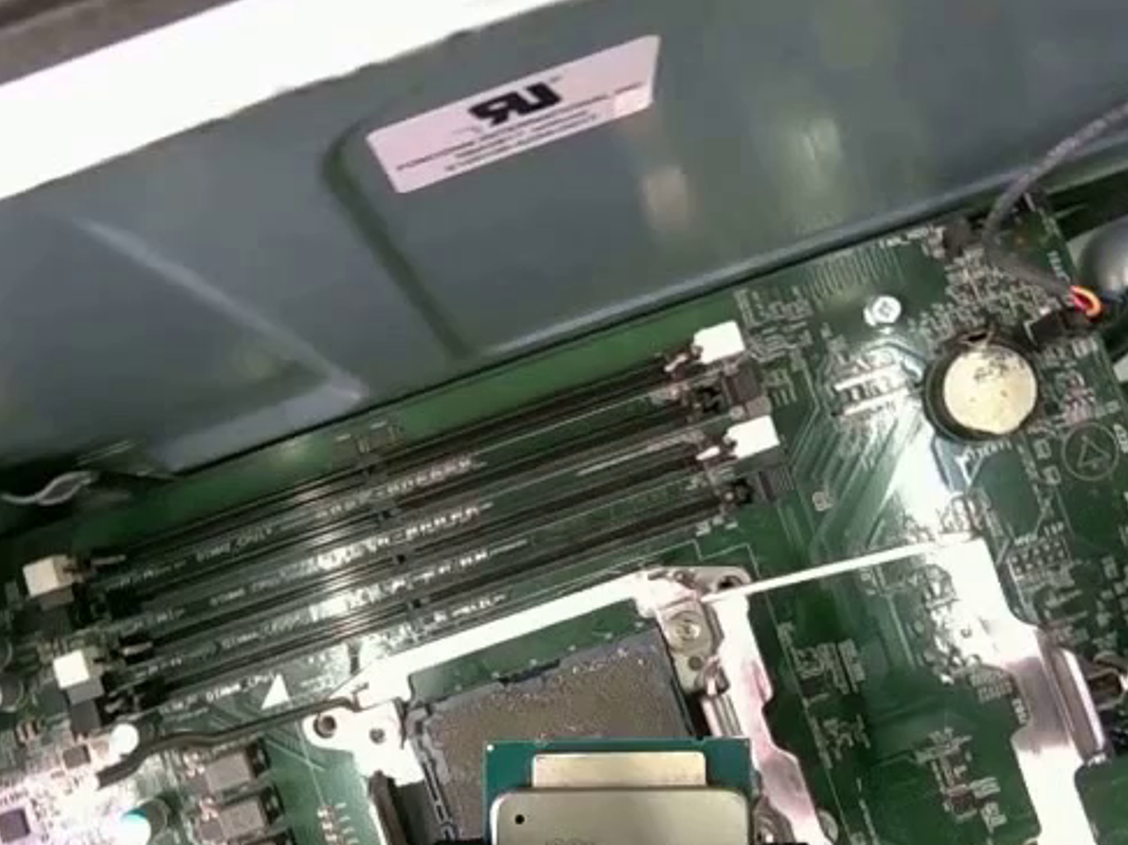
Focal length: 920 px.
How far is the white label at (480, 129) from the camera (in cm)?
9.6
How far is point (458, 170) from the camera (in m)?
0.104
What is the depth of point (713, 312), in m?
0.204
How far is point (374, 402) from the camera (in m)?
0.205
